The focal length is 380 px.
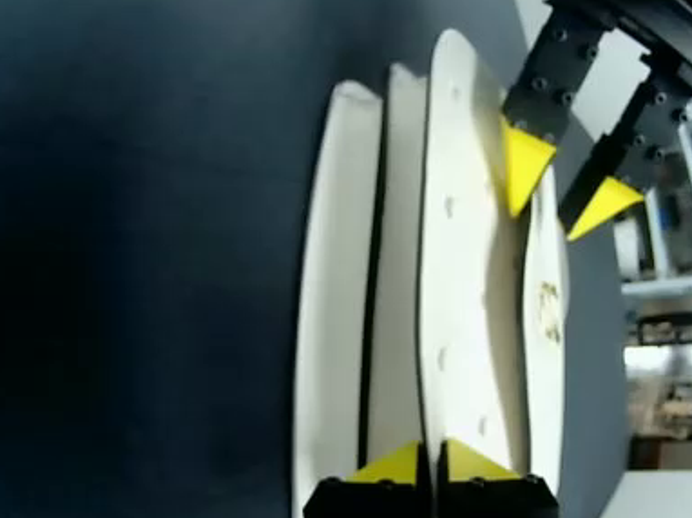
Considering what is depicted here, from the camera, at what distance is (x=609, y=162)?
13.7cm

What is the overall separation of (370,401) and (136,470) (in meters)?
0.09

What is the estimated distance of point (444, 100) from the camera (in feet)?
0.41

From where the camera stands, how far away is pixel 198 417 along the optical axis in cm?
11.0

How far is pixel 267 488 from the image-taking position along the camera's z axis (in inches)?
4.62

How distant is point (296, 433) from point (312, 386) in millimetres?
18

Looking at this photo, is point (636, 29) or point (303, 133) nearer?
point (636, 29)

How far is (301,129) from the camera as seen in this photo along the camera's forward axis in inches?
6.13

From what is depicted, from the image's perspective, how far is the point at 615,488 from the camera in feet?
1.35

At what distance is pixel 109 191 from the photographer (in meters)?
0.10

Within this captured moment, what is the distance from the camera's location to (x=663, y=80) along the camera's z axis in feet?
0.33

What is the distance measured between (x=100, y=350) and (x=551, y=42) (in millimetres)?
178

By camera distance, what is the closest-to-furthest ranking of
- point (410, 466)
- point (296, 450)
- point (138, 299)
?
point (410, 466) → point (138, 299) → point (296, 450)

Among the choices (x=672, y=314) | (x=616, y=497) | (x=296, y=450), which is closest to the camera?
(x=296, y=450)

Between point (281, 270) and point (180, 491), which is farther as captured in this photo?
point (281, 270)

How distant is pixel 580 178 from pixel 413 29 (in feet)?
0.50

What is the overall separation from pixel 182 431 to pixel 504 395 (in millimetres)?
117

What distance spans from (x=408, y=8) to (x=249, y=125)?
167mm

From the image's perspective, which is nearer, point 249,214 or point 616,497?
point 249,214

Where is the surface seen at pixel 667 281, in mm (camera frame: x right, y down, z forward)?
(1865, 90, 1682)

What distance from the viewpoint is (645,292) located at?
182.8 centimetres

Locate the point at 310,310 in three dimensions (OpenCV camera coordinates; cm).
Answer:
(-1.3, 1.9, 14.1)

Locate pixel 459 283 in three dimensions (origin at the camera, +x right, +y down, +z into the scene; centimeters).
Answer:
(3.5, 0.8, 11.7)
